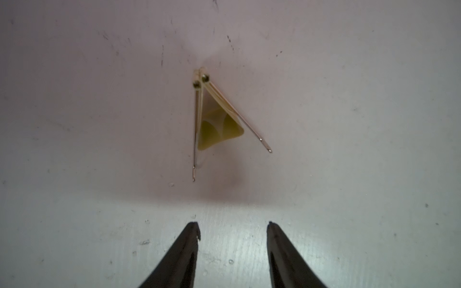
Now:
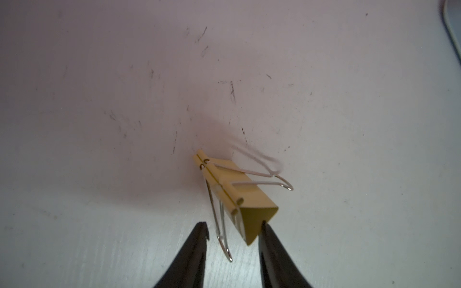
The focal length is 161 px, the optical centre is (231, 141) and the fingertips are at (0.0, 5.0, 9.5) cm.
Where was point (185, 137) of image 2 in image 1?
[171, 51]
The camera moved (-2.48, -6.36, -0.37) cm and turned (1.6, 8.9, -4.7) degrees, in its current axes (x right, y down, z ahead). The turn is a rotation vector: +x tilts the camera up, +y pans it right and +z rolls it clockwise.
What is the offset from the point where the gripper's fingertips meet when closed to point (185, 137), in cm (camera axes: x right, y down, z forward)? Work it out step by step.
Match in image 1: (171, 51)
Lens distortion: small
Without the rotation = (171, 51) rotated by (-1.6, -8.9, 4.7) degrees = (150, 45)
Shift in y = 45 - 137 = -92 px
Pixels from centre = 45 - 141 = -96 px
Depth = (focal length · move down - pixels from centre · move ahead) / shift = (161 · (-6.36) - (-96) · (-0.37)) / (-92) = (-1023.96 - 35.52) / (-92) = -1059.48 / (-92) = 11.5 cm
Right of the camera = (x - centre x) · depth / focal length = (185 - 231) · 11.5 / 161 = -3.3 cm
Down from the camera = (y - centre y) · depth / focal length = (137 - 141) · 11.5 / 161 = -0.3 cm
Offset = (right, down, depth) - fingertips = (-3.3, -0.3, 11.5) - (0.0, 5.0, 9.5) = (-3.3, -5.3, 2.0) cm
Between the fingers? no
